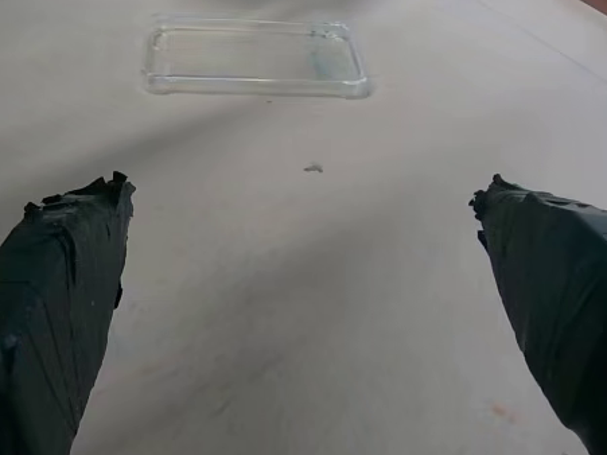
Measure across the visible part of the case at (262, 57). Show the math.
Physical span ≈ 11.7 cm
Edge pixels: (146, 54), (360, 60)
Apparent span = √((360 − 146)² + (60 − 54)²) = 214 px
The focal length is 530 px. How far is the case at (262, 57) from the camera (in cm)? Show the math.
Distance from the camera = focal length × physical span / apparent span = 530 × 11.7 / 214 = 29.0 cm
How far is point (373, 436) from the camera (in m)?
0.163
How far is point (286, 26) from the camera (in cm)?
31.3
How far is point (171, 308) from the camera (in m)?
0.186
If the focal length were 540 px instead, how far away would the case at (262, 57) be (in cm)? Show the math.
Distance from the camera = focal length × physical span / apparent span = 540 × 11.7 / 214 = 29.5 cm
